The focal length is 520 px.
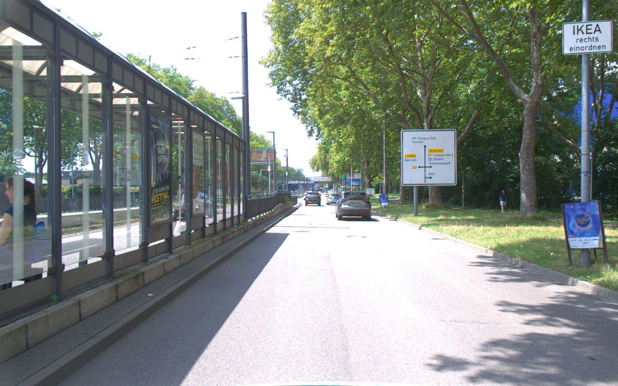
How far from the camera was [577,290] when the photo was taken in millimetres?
8413

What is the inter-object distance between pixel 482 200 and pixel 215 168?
160 feet

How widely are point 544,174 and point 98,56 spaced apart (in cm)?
4973

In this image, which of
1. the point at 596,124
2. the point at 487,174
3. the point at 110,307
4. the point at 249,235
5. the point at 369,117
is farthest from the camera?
the point at 487,174

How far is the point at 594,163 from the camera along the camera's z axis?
35.5 meters

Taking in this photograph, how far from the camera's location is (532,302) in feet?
24.3

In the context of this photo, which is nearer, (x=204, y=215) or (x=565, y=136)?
(x=204, y=215)

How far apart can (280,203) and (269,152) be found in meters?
3.29

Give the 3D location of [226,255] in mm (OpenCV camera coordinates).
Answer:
(-1911, 1357, 11283)

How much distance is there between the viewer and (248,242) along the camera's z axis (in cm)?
1461

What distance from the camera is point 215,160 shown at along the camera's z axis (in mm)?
13538

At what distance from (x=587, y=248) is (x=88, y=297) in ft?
35.5

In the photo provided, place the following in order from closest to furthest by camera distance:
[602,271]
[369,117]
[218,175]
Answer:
[602,271] < [218,175] < [369,117]

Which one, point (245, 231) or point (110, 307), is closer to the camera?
point (110, 307)

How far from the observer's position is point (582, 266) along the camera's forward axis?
992 cm

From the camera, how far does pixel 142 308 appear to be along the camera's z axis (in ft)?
20.2

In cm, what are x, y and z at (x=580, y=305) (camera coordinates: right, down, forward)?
(373, 154, 726)

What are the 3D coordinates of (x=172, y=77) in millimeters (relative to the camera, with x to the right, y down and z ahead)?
(-19615, -14760, 71783)

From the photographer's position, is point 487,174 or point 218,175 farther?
point 487,174

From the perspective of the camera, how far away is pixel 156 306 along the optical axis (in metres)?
6.38

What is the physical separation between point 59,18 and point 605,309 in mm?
7545

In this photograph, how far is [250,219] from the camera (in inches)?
814

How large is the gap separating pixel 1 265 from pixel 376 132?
130ft
